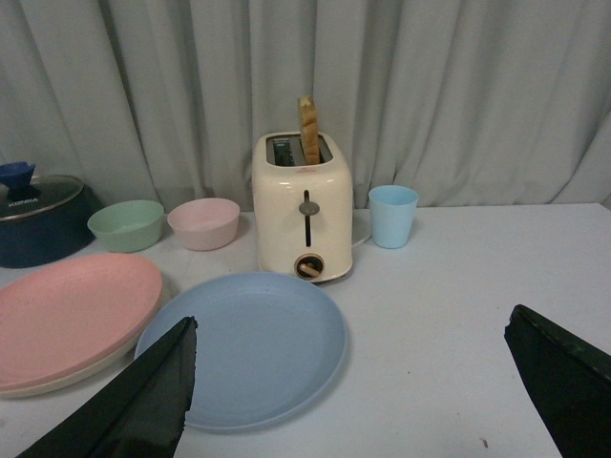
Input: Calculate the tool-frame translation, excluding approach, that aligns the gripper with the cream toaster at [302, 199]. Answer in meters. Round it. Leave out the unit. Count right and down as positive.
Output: (-0.01, 0.13)
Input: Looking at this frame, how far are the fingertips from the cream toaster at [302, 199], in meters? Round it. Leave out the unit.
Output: 0.37
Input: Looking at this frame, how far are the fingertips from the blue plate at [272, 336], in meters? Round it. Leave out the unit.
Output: 0.37
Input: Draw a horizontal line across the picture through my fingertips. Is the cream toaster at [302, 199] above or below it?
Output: above
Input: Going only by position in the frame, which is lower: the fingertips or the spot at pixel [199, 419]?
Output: the spot at pixel [199, 419]
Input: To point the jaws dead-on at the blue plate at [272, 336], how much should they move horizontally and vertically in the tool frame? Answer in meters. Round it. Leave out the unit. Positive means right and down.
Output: (-0.05, 0.26)
